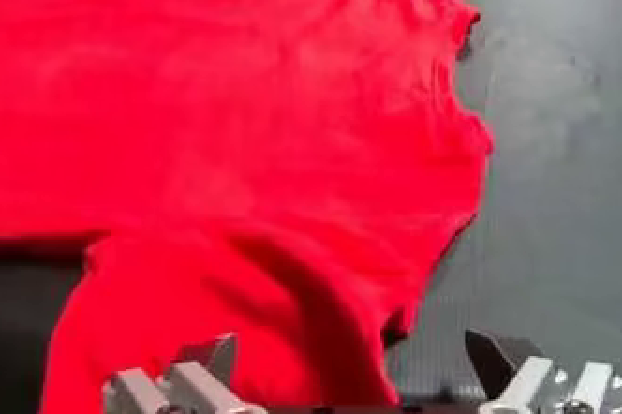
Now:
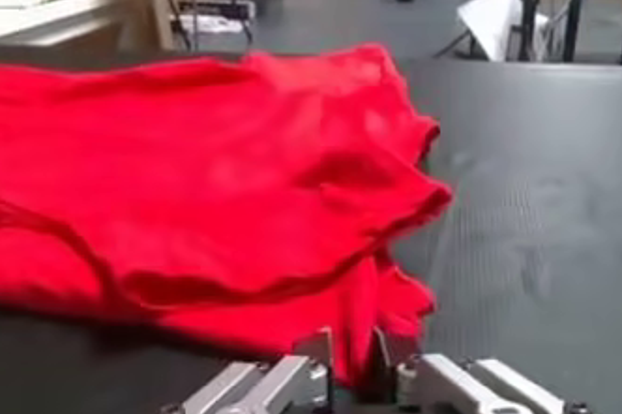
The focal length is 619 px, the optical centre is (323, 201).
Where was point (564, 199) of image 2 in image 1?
[576, 75]
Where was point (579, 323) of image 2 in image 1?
[588, 167]
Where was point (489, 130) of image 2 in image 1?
[512, 15]
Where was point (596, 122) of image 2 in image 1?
[601, 7]
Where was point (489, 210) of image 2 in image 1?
[518, 85]
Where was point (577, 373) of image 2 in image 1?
[587, 199]
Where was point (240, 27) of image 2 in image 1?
out of view
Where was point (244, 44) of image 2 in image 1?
out of view
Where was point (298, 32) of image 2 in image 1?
out of view
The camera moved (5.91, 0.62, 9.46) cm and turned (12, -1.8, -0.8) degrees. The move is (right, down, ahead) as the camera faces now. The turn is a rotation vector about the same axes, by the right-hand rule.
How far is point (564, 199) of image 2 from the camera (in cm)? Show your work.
Same point in image 1: (576, 75)
Lens distortion: small
Corrected for the turn = (576, 75) rotated by (-12, 1.8, 0.8) degrees = (595, 209)
Shift in x = 595 − 564 = 31 px
Pixels from centre = 595 − 323 = 272 px
Depth = (focal length × move right − pixels from centre × move ahead) / shift = (619 × 5.91 − 272 × 9.46) / 31 = (3658.29 − 2573.12) / 31 = 1085.17 / 31 = 35.0 cm
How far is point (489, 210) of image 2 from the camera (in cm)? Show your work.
Same point in image 1: (518, 85)
Lens distortion: small
Corrected for the turn = (518, 85) rotated by (-12, 1.8, 0.8) degrees = (537, 218)
Shift in x = 537 − 489 = 48 px
Pixels from centre = 537 − 323 = 214 px
Depth = (focal length × move right − pixels from centre × move ahead) / shift = (619 × 5.91 − 214 × 9.46) / 48 = (3658.29 − 2024.44) / 48 = 1633.85 / 48 = 34.0 cm
